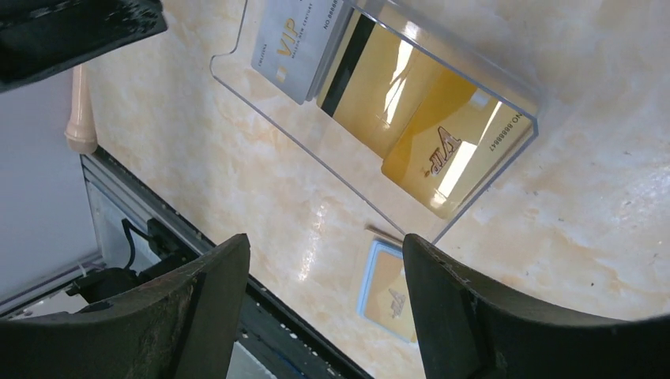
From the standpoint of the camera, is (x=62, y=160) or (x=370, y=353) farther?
(x=62, y=160)

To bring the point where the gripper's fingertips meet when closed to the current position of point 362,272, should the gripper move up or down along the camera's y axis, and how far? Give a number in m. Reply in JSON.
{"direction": "down", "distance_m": 0.055}

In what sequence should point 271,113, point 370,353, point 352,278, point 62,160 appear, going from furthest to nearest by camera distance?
point 62,160
point 370,353
point 352,278
point 271,113

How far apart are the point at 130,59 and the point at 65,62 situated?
283 millimetres

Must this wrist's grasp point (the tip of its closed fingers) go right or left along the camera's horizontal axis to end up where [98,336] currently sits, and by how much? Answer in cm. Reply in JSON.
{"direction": "left", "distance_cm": 3.2}

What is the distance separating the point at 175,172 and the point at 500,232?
1.294ft

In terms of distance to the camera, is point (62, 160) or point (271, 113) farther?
point (62, 160)

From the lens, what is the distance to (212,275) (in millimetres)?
101

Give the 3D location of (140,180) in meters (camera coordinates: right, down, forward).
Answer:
(-0.306, -0.018, 0.533)

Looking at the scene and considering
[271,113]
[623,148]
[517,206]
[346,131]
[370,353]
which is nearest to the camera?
[623,148]

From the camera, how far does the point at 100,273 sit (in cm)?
42.8

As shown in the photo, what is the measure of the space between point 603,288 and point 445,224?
10.3 cm

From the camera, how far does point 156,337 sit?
6.9 centimetres

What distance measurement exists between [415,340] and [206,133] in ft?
1.00

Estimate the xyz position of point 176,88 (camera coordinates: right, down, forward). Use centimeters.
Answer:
(-17.8, -11.6, 38.1)

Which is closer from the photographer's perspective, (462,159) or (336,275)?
(462,159)

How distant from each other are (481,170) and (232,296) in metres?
0.15

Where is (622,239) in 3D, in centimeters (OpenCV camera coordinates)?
(16.7, 2.8, 19.6)

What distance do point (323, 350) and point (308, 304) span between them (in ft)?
0.23

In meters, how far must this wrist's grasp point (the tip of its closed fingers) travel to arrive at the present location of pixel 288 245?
0.23

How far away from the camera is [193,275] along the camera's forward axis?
0.09m

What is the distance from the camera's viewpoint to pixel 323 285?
366mm

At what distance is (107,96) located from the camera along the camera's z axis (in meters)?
0.48

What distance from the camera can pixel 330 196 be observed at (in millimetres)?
311

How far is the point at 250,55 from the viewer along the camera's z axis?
0.989ft

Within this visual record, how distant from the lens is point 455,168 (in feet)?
0.68

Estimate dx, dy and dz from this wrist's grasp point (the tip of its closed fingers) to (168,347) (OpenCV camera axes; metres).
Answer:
(-0.032, 0.014, -0.075)
